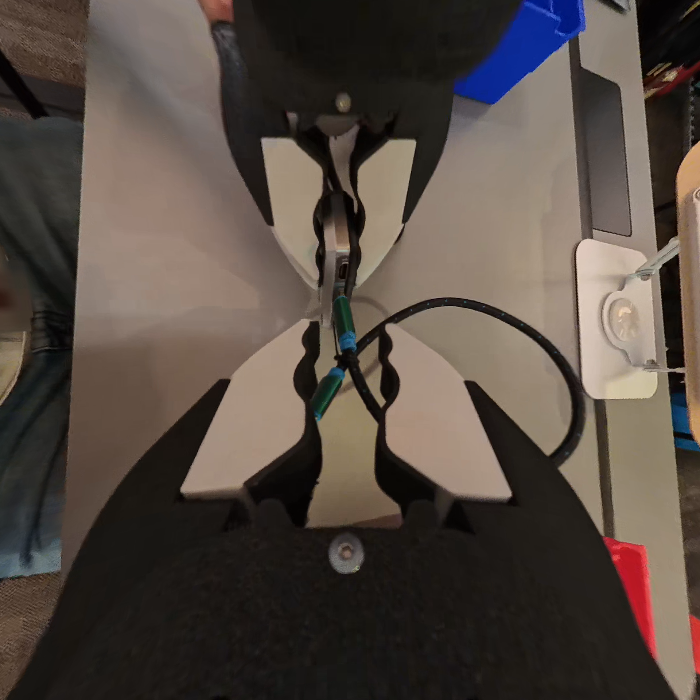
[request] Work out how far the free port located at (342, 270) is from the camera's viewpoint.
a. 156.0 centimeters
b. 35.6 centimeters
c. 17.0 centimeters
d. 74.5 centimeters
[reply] c
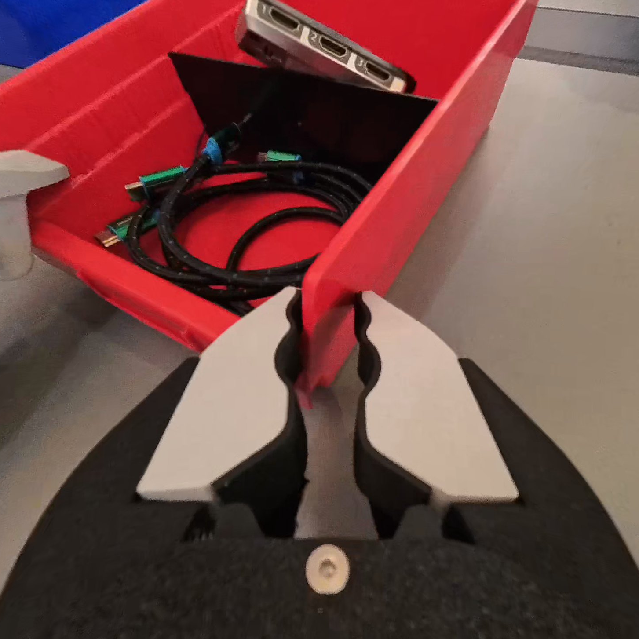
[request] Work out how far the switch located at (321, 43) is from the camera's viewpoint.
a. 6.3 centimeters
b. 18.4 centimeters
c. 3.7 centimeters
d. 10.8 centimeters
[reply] b
